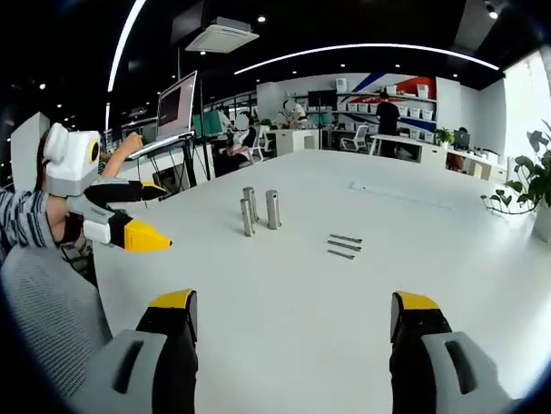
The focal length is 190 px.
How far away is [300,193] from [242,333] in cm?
36.1

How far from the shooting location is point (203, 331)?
6.02 inches

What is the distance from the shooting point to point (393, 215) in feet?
1.093

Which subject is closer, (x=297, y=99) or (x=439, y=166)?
(x=439, y=166)

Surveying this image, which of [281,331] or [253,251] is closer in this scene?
[281,331]

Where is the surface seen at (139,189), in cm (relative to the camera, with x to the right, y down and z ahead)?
(-19.6, -2.6, 22.5)

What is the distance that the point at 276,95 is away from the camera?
210.86 inches

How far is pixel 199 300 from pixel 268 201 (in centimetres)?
18.5

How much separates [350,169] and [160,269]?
664mm

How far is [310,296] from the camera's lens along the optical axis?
7.54 inches

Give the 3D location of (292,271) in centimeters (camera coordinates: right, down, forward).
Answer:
(2.1, 8.1, 23.2)

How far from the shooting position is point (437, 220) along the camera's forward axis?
0.974ft

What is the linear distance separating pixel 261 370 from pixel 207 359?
5.1 cm

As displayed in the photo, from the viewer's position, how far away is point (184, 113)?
592 mm

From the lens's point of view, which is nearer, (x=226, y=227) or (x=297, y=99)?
(x=226, y=227)

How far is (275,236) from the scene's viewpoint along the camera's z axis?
30.7 cm

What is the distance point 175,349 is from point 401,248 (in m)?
0.301

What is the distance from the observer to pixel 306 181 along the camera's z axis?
21.93 inches

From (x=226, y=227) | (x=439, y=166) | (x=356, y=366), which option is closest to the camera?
(x=356, y=366)

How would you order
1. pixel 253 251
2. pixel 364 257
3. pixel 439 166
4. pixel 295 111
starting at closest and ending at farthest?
pixel 364 257
pixel 253 251
pixel 439 166
pixel 295 111

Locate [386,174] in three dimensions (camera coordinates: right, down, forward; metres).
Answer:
(0.393, -0.116, 0.597)

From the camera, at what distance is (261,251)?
0.274 m

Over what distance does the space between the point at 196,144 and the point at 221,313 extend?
7.187 feet
